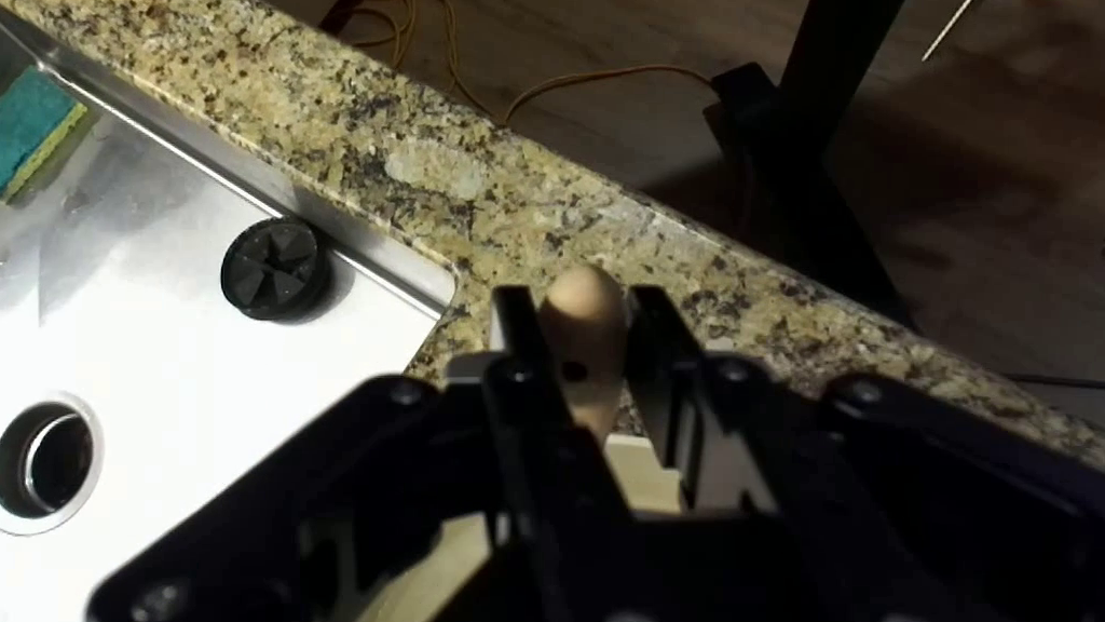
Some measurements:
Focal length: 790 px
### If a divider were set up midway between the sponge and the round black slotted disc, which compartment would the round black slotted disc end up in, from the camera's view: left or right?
Right

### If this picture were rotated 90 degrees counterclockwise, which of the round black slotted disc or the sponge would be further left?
The sponge

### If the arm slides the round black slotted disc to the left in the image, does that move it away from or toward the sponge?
Toward

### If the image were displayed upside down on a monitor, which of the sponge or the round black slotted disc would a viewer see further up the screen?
The round black slotted disc

